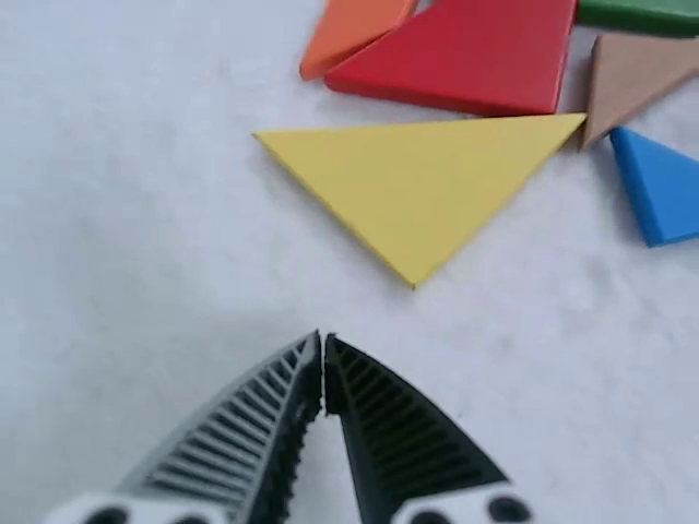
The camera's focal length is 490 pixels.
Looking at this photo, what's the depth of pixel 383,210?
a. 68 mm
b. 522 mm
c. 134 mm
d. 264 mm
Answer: c
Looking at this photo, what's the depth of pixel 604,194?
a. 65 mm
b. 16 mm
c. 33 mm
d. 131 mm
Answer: d
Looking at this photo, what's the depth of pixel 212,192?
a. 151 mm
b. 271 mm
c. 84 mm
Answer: a
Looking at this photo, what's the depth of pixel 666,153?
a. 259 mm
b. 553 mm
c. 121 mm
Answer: c
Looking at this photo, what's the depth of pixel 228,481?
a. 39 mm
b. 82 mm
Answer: b
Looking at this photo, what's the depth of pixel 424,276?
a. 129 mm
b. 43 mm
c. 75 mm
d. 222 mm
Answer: a
